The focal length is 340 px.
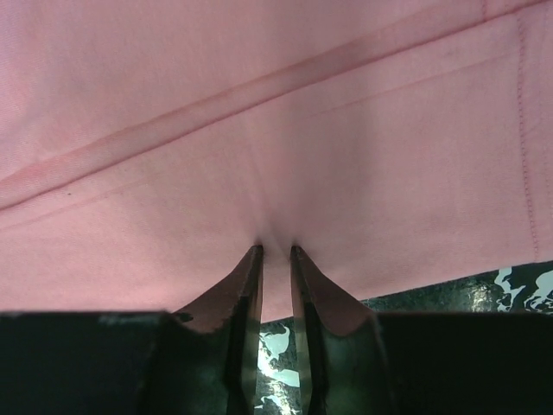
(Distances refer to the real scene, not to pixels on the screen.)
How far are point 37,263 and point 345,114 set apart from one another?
0.15 meters

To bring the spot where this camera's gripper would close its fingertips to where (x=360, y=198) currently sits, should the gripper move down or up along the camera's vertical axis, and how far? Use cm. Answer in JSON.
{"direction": "up", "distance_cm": 2.5}

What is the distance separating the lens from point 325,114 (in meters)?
0.12

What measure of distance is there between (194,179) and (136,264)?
0.05m

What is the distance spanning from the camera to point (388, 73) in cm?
11.5

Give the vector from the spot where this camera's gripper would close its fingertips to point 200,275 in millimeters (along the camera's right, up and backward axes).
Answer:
(-35, -10, -7)

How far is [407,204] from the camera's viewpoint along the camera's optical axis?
0.14 metres

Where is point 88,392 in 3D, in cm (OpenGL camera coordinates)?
(-1.7, -1.6, -3.0)

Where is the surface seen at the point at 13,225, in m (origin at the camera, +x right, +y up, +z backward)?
(-0.117, -0.006, -0.147)

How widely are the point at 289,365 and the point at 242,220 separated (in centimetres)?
8.9

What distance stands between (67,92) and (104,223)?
5.4cm

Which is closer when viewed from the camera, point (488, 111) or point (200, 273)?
point (488, 111)

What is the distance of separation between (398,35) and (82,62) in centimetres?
10.9

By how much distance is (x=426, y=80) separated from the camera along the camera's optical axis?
0.12m

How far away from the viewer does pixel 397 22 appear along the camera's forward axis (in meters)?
0.11

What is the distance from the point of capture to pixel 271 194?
137 millimetres

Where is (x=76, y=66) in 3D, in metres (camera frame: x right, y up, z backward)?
(-0.072, 0.051, -0.119)

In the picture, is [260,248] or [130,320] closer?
[130,320]

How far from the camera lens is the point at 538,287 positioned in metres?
0.15

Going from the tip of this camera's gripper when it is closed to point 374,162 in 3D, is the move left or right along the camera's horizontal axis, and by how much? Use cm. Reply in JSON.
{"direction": "right", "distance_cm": 3.8}

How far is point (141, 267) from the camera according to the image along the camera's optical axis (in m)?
0.15

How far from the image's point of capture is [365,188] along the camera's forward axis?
0.13 m

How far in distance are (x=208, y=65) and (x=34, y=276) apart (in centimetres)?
13.0

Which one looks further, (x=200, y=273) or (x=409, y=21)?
(x=200, y=273)

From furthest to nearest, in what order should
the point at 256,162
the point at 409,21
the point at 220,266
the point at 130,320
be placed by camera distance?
the point at 220,266 > the point at 256,162 > the point at 409,21 > the point at 130,320

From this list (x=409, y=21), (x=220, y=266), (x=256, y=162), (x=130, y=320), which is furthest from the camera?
(x=220, y=266)

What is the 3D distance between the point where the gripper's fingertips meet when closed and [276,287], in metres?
0.02
